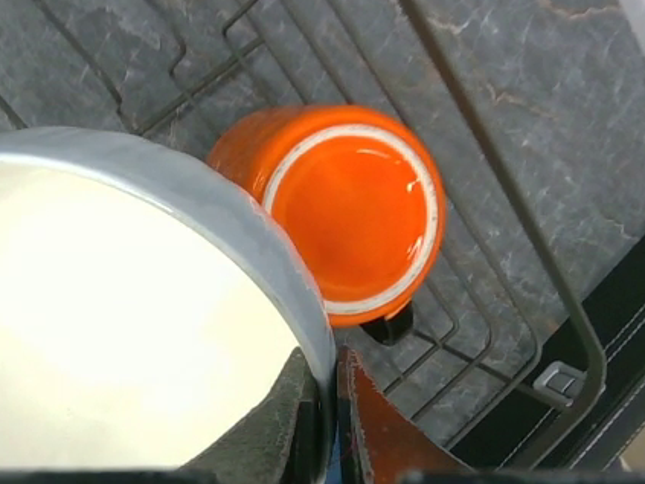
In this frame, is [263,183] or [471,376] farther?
[471,376]

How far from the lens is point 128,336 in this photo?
182mm

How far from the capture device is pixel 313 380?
0.383 ft

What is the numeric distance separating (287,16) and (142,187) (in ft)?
0.749

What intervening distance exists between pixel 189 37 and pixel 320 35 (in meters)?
0.068

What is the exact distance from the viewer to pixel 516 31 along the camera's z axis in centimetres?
36.0

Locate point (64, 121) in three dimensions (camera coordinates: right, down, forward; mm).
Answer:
(-119, -55, 280)

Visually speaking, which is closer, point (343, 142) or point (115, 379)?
point (115, 379)

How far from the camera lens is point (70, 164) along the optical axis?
0.106 metres

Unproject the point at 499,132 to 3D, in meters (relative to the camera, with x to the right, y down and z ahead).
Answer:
(0.108, -0.067, 0.366)

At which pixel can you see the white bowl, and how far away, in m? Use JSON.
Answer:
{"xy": [49, 307], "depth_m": 0.174}

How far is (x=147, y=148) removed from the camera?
0.121m

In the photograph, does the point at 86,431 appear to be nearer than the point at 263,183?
Yes

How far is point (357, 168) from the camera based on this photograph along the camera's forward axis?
0.218 metres

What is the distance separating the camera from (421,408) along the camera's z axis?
37.3 cm

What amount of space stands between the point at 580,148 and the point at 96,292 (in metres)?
0.327

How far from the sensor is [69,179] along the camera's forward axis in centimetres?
15.1
